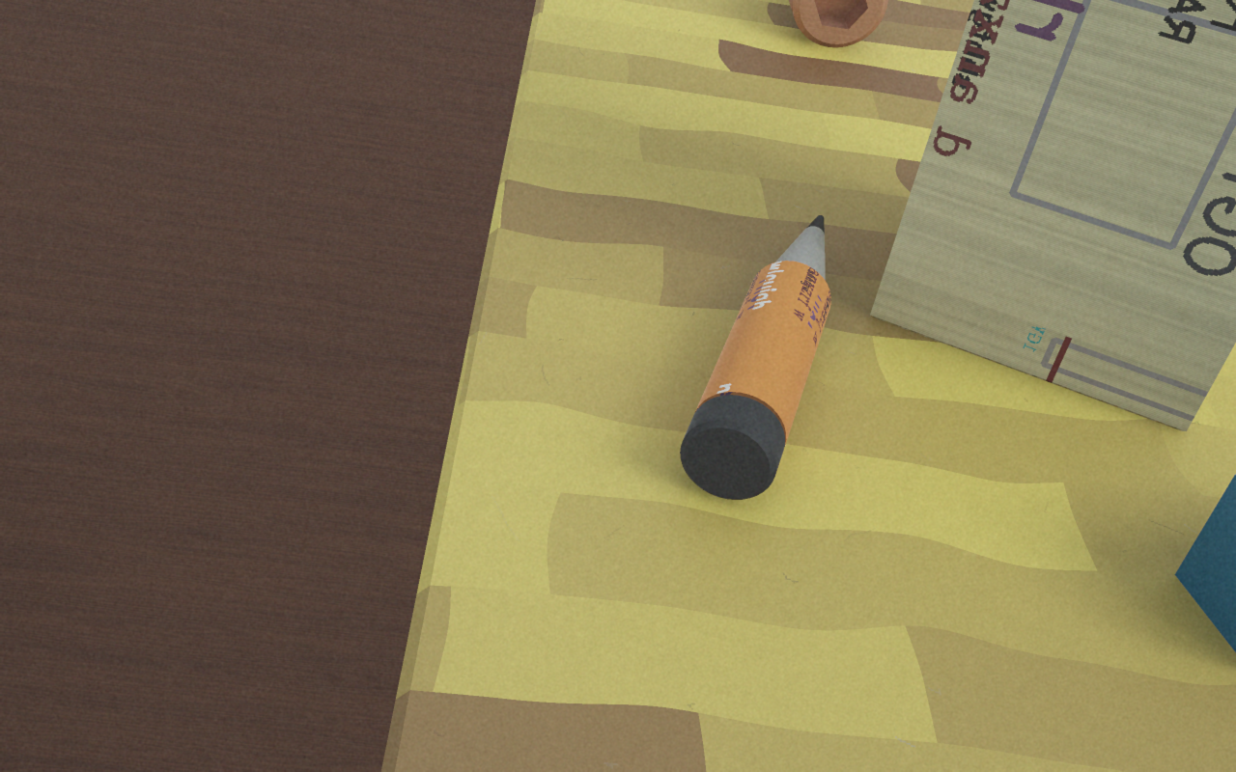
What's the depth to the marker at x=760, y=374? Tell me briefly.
Maybe 22.9 cm.
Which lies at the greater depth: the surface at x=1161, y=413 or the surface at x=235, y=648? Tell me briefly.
The surface at x=235, y=648, I'd say.
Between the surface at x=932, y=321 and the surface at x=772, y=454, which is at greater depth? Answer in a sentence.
The surface at x=932, y=321 is the farther one.
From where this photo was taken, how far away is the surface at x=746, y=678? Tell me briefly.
19.4 cm from the camera.
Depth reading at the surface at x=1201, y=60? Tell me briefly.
Estimated at 22.7 cm.
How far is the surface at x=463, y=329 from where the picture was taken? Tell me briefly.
About 178.0 cm from the camera.
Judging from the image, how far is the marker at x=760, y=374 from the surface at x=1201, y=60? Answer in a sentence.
It comes to 9.9 cm.
